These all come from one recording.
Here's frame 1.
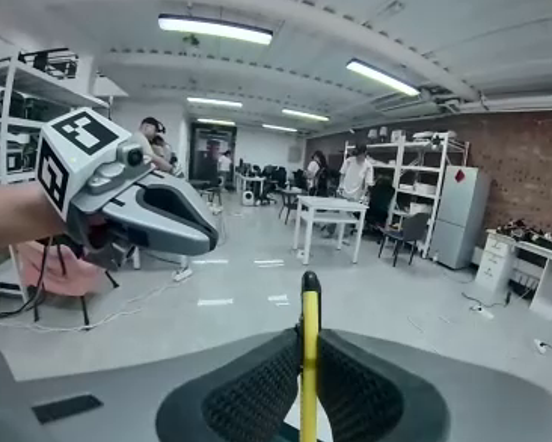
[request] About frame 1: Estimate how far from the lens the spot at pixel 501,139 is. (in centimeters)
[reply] 310cm.
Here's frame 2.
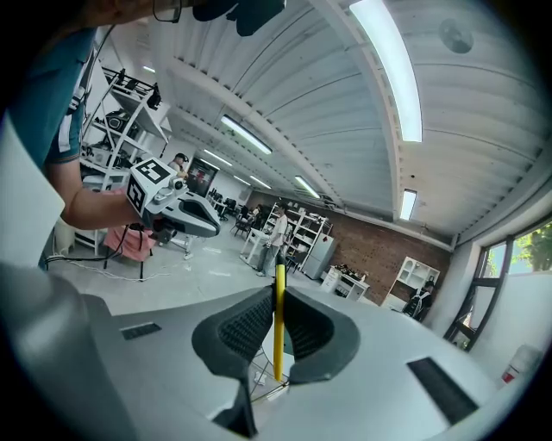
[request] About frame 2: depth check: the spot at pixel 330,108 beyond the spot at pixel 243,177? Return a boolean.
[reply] False
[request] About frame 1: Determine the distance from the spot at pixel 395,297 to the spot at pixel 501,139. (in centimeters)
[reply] 402cm.
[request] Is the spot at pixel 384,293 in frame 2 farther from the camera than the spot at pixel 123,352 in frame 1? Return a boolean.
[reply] True
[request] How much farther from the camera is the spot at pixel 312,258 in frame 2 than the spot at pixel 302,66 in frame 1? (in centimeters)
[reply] 98cm.
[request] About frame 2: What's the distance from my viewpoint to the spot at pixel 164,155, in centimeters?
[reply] 561cm.
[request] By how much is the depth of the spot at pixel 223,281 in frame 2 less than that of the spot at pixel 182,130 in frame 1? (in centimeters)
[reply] 529cm.
